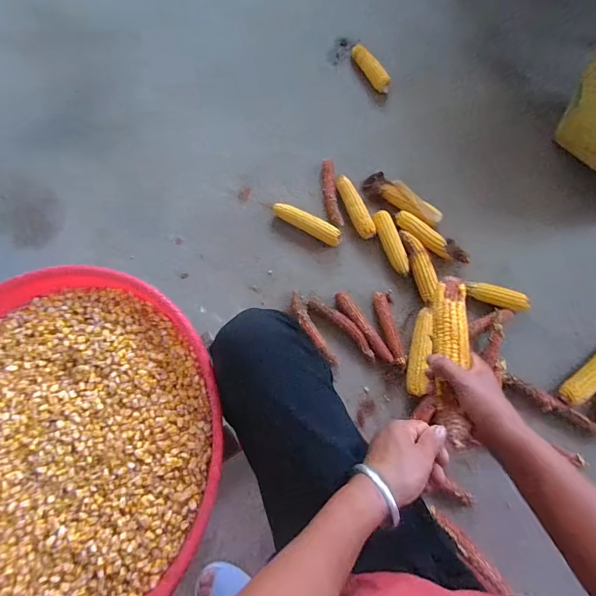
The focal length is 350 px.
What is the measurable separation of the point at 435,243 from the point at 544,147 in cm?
60.9

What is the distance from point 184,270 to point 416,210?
650 millimetres

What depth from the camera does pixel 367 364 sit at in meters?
0.878

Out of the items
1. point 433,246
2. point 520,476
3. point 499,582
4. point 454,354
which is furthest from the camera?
point 433,246

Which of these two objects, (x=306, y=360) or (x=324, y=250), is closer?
(x=306, y=360)

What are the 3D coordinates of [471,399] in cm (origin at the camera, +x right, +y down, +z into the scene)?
(20.5, 11.8, 43.2)

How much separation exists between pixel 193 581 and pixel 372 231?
88.3cm

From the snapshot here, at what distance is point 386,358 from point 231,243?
50.8cm

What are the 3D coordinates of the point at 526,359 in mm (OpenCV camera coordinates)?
(623, 162, 991)

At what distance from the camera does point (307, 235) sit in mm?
980

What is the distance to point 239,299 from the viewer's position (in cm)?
93.6

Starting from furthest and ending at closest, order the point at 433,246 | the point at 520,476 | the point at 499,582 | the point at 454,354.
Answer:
the point at 433,246 > the point at 499,582 > the point at 454,354 > the point at 520,476

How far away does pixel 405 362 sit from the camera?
2.845ft

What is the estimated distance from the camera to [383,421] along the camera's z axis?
0.853 meters

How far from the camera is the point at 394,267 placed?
943 mm

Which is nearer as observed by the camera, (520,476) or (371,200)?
(520,476)

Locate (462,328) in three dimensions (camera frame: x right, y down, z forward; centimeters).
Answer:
(23.0, 4.0, 50.3)

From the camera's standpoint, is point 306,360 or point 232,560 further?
point 232,560

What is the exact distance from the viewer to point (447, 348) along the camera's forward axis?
19.40 inches

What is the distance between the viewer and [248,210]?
1.016 metres

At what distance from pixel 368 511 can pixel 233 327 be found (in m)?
0.239

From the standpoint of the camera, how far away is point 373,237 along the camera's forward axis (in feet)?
3.159

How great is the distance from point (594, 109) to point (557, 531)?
3.174ft
